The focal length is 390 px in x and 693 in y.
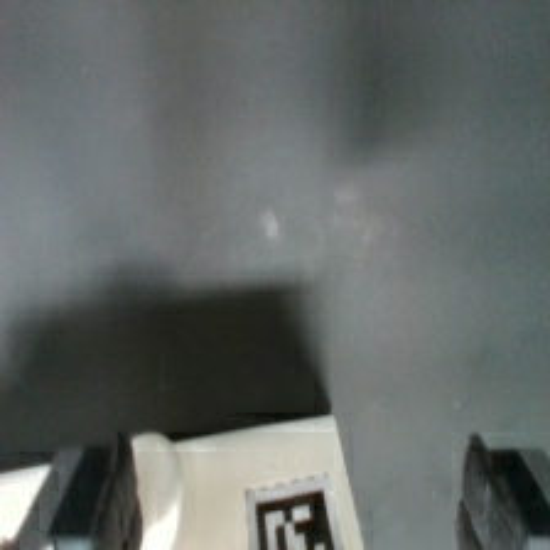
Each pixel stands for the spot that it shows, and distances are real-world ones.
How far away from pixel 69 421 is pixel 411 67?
4.14 inches

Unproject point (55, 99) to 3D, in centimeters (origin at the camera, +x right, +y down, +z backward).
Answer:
(-4.7, -2.0, -8.2)

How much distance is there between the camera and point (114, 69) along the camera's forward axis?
8.2 cm

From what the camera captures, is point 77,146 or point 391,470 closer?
point 77,146

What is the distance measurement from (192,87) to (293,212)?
0.031 metres

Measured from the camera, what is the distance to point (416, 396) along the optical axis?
132 mm

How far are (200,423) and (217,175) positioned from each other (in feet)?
0.155

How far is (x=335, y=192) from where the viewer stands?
10.1cm

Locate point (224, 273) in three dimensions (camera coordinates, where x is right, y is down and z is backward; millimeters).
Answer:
(-14, 0, -103)

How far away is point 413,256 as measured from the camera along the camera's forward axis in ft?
0.367

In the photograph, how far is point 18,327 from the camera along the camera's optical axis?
97 millimetres

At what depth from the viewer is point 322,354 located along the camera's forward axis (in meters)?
0.118

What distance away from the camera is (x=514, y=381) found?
0.138m

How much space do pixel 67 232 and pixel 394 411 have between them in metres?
0.103

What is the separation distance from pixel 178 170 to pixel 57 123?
25 mm

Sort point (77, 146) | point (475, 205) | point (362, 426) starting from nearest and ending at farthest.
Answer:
point (77, 146)
point (475, 205)
point (362, 426)

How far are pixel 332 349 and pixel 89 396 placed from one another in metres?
0.070

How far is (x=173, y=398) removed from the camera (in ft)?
0.372

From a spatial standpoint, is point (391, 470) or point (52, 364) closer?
point (52, 364)

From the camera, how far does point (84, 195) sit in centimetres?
9.0

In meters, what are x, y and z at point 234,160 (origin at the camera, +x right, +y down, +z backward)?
(-0.011, -0.015, -0.093)

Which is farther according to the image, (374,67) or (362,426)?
(362,426)

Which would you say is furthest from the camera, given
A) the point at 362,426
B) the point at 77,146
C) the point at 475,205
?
the point at 362,426
